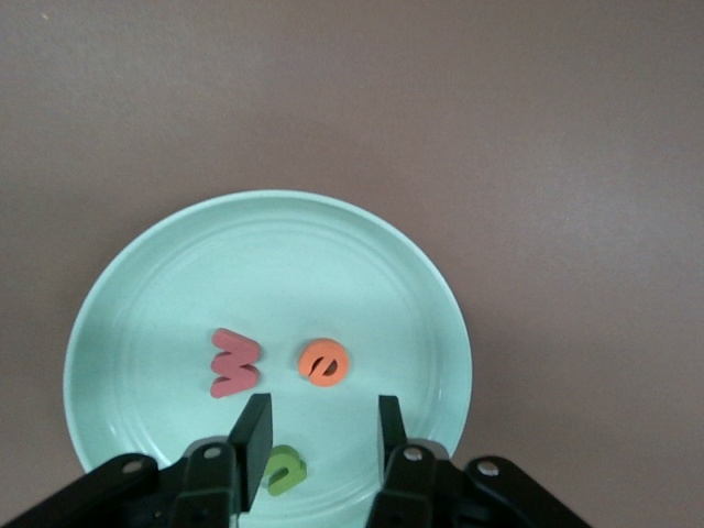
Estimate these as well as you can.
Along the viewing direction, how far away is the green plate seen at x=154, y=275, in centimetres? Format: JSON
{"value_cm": 20.6}
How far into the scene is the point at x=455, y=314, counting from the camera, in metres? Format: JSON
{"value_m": 0.215}
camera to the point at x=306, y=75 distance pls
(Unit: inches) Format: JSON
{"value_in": 8.4}
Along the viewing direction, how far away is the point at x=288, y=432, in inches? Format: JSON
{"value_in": 9.2}
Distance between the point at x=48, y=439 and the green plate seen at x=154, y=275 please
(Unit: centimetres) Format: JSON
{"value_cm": 11.1}
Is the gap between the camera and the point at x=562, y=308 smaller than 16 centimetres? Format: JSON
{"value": false}
